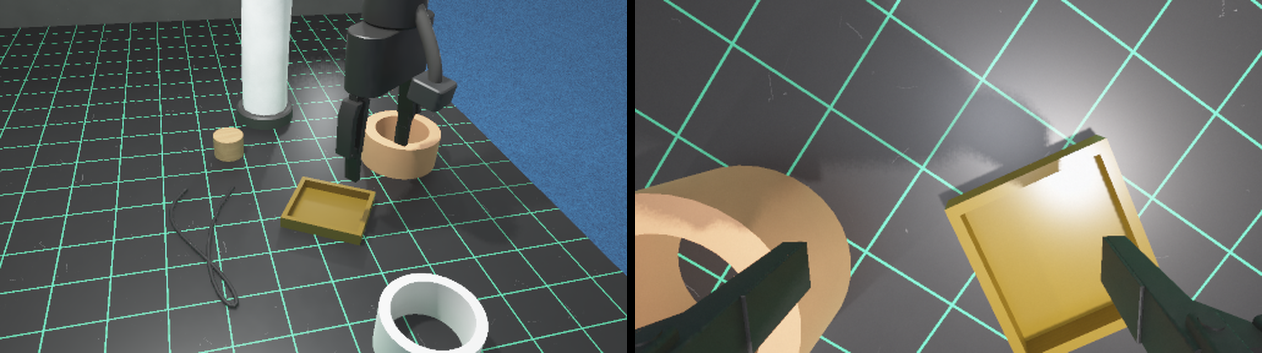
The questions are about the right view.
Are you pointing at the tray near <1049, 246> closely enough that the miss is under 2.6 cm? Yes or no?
No.
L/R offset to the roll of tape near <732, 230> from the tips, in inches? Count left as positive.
+3.5
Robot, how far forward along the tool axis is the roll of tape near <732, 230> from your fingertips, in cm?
2.3
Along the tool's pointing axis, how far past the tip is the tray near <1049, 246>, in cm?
6.7
